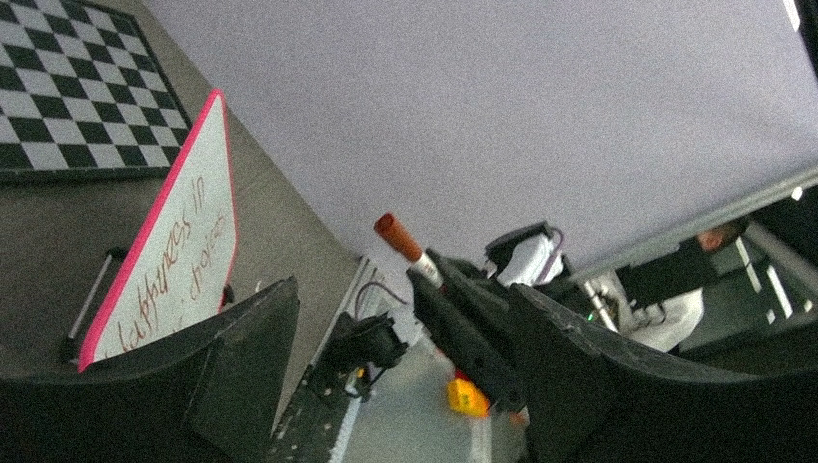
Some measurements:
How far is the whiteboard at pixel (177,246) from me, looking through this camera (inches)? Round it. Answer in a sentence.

From the viewpoint of this photo, the whiteboard at pixel (177,246) is 15 inches away.

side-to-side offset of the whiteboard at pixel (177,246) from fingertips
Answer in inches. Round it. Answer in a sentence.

The left/right displacement of the whiteboard at pixel (177,246) relative to the tool tip is 8 inches to the left.

